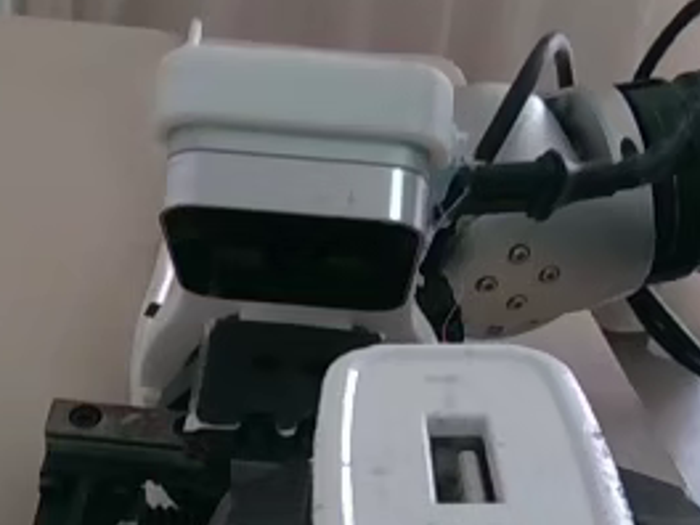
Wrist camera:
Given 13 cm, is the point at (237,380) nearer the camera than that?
nope
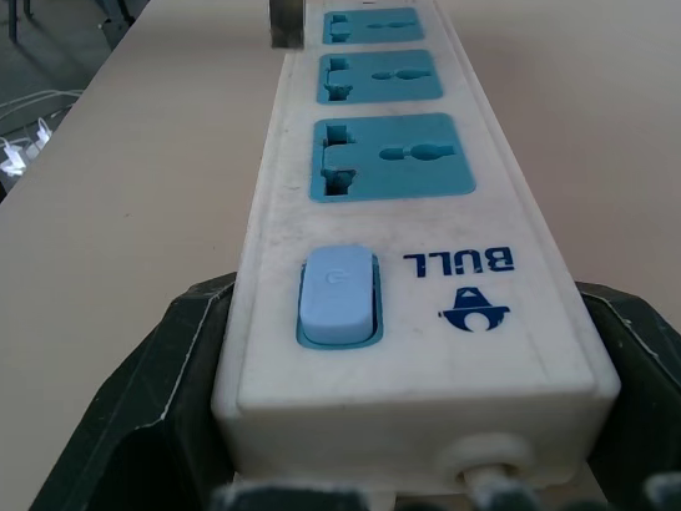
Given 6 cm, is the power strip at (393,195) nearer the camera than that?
nope
